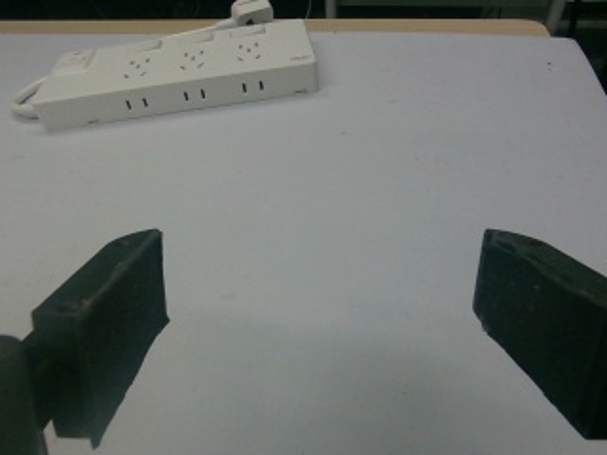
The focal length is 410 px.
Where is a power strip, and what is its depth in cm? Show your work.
Position in the image: (207, 69)
Opposite edges: (35, 93), (313, 53)
Size in the image = √((313 - 35)² + (93 - 53)²) = 281 px
Actual size ≈ 21.3 cm
Distance = focal length × actual size / size in the image = 410 × 21.3 / 281 = 31.1 cm
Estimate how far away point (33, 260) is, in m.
0.222
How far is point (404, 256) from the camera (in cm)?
19.8
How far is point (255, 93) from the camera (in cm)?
31.1
